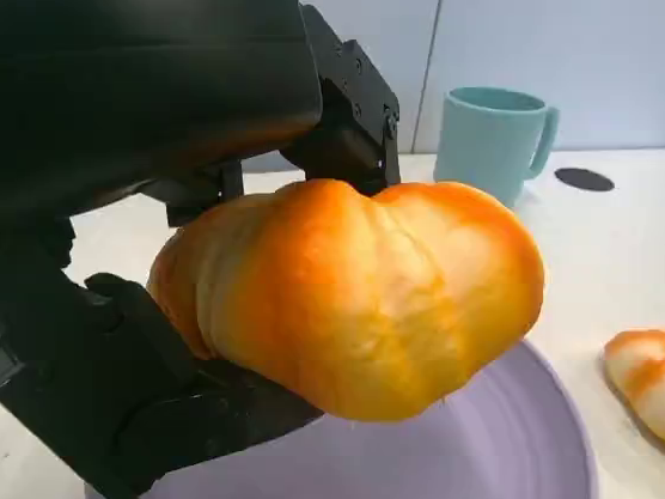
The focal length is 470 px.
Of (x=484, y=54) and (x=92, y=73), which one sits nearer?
(x=92, y=73)

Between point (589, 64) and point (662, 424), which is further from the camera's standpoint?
point (589, 64)

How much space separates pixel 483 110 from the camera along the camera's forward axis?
33.0 cm

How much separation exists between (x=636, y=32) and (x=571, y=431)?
1.466ft

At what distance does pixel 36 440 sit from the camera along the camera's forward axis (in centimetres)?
21.0

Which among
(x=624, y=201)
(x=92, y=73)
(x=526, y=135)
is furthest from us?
(x=624, y=201)

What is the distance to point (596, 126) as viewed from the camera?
1.735ft

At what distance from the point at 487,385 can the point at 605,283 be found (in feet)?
0.519

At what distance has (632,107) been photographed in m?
0.522

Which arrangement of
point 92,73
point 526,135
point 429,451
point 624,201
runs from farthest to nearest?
point 624,201
point 526,135
point 429,451
point 92,73

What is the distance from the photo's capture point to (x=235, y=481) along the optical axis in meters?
0.195

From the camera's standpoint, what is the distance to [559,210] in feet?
1.384

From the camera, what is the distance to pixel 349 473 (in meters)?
0.201

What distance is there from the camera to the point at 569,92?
497 millimetres

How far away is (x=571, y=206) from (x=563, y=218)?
0.029 meters

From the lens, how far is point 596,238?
385mm

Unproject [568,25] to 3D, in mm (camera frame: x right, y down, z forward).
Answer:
(228, -217, 450)

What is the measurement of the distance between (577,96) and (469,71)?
0.438 ft

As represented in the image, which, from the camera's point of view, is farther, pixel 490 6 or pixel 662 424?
pixel 490 6

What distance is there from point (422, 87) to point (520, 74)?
0.338ft

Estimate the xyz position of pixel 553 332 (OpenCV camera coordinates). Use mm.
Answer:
(135, 51, 287)

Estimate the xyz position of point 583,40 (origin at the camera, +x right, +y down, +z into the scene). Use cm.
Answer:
(24.8, -20.8, 46.2)
